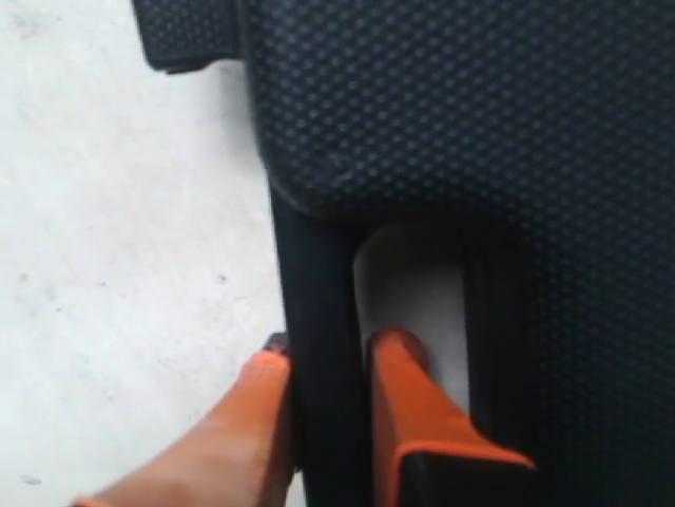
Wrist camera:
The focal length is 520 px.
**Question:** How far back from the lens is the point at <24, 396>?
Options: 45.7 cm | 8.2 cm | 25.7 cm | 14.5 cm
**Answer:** 14.5 cm

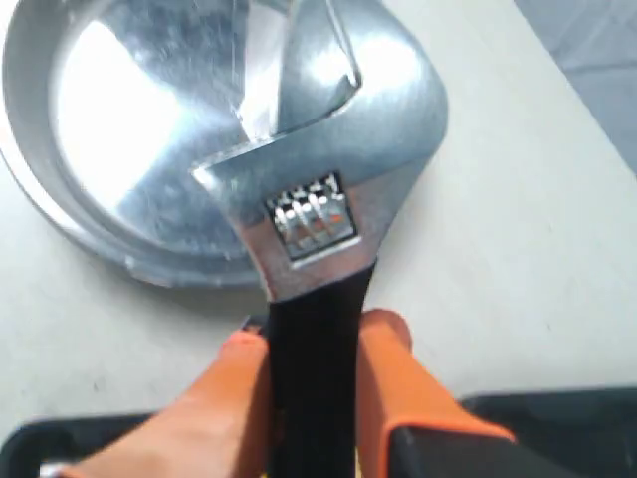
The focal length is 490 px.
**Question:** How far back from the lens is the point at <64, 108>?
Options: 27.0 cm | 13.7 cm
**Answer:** 27.0 cm

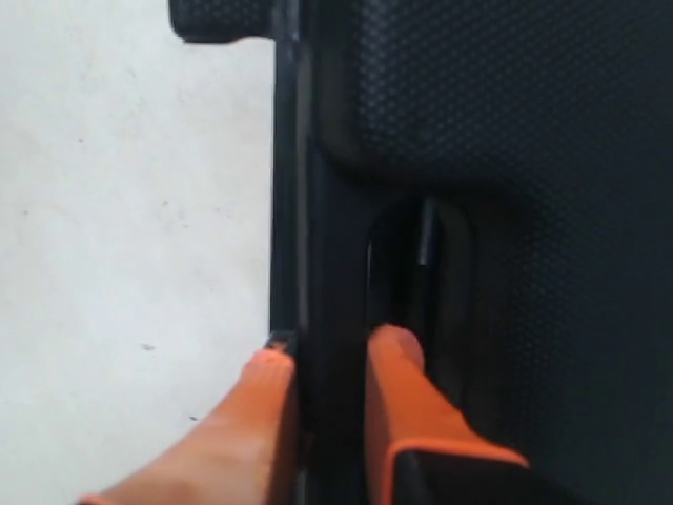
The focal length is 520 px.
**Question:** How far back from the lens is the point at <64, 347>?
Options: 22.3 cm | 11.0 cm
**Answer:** 22.3 cm

